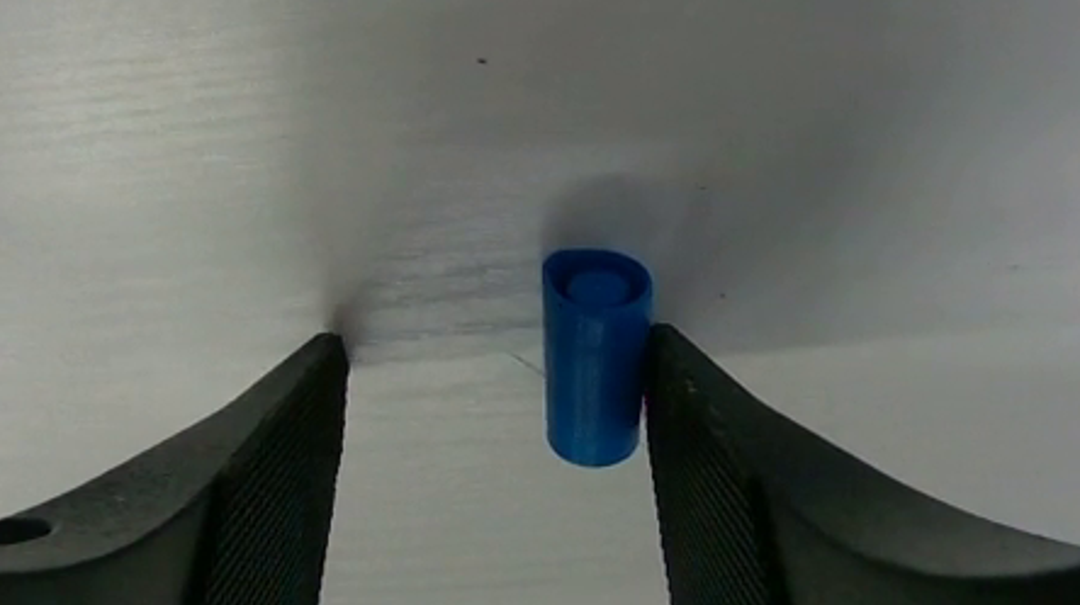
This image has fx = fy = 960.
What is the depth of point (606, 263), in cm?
14.0
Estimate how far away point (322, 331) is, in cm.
15.1
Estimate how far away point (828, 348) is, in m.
0.154
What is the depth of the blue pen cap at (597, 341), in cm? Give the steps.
Physical span ≈ 3.3 cm
Opposite edges: (597, 251), (597, 465)
Apparent span = 465 - 251 = 214 px
Depth = focal length * physical span / apparent span = 960 * 3.3 / 214 = 14.8 cm
